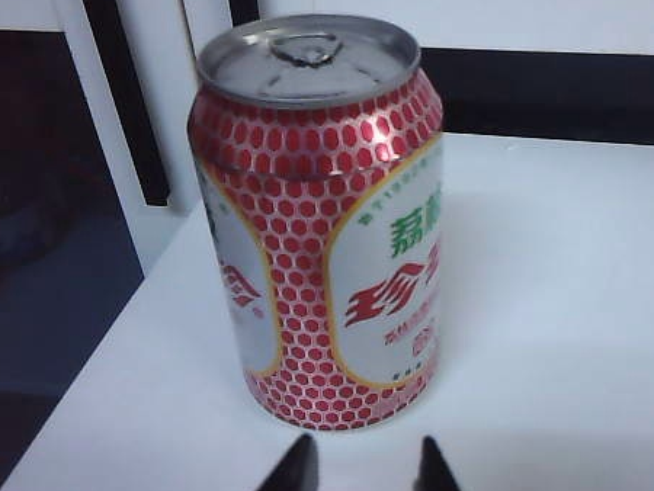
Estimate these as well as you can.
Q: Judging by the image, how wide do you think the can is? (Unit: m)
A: To grasp the can, the gripper must open about 0.060 m.
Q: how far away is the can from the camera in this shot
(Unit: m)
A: The camera is separated from the can by 0.155 m.
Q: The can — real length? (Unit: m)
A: Measured end to end, the can is approximately 0.123 m.
